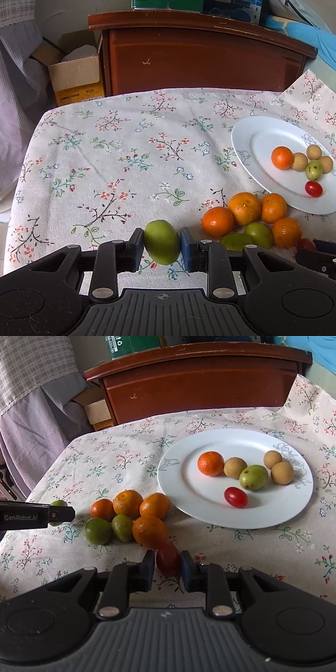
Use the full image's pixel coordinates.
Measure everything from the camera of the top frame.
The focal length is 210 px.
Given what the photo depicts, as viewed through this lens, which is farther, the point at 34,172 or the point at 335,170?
the point at 335,170

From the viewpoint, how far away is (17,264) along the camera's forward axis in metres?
0.14

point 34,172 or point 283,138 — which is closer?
point 34,172

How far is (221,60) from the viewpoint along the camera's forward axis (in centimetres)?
35.7

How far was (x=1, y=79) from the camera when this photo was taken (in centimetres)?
29.6

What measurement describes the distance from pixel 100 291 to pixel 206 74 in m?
0.41

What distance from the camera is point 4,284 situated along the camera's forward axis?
0.05 m

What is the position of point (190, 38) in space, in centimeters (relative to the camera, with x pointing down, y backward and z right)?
(-23.2, -31.4, 4.1)

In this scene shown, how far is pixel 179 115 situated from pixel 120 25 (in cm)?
18.2

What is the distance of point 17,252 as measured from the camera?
0.488 feet

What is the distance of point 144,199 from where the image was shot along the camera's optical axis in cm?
21.6

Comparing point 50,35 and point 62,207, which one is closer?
point 62,207

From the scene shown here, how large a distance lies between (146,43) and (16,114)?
1.037ft

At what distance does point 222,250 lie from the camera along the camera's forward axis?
92 mm

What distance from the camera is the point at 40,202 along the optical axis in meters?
0.20

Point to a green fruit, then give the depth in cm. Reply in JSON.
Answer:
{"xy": [162, 241], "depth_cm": 13.4}

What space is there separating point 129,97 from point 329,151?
1.333 ft

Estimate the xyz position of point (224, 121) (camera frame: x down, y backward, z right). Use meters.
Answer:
(-0.079, -0.336, 0.096)

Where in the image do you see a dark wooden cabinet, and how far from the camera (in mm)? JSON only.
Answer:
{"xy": [202, 64], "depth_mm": 359}

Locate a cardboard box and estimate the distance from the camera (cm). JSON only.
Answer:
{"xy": [75, 75], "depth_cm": 42.2}
